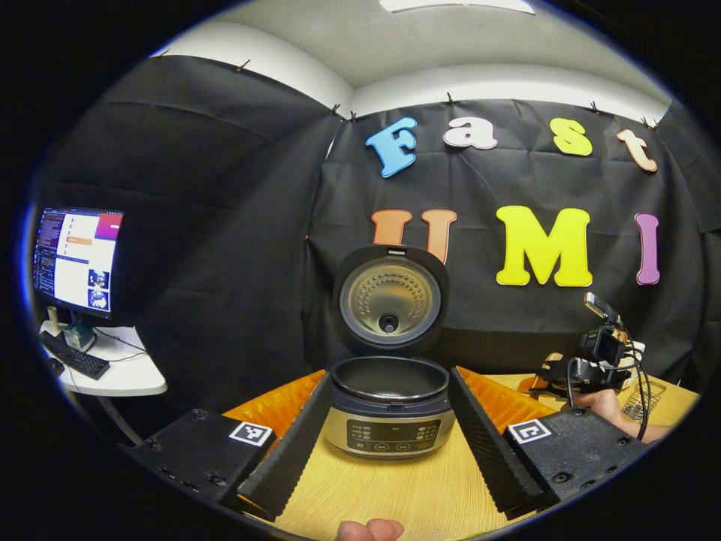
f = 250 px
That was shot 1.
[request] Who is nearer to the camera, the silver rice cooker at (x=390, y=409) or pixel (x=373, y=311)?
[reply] The silver rice cooker at (x=390, y=409) is closer.
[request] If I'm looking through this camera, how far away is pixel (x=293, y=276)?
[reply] 0.925 meters or so.
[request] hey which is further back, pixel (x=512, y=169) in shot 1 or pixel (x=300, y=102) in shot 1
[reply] That's pixel (x=300, y=102) in shot 1.
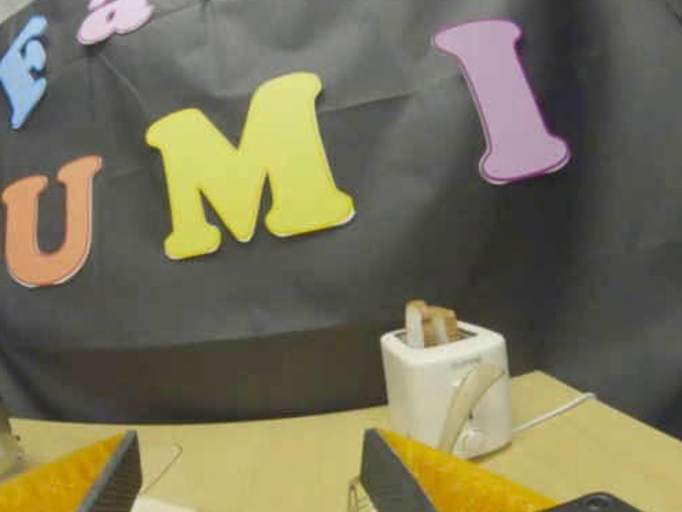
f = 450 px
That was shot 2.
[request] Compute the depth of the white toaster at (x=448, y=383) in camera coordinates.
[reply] Approximately 0.469 meters.
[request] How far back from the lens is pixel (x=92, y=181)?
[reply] That's 0.830 meters.
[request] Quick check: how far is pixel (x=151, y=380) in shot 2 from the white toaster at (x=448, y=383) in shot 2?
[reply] My estimate is 0.574 meters.
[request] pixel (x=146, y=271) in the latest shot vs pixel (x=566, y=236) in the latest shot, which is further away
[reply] It would be pixel (x=146, y=271) in the latest shot.
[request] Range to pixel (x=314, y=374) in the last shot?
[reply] About 0.730 meters.
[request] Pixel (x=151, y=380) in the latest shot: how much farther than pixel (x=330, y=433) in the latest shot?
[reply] That's about 0.128 meters.
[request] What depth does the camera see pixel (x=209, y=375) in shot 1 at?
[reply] Looks like 0.666 meters.
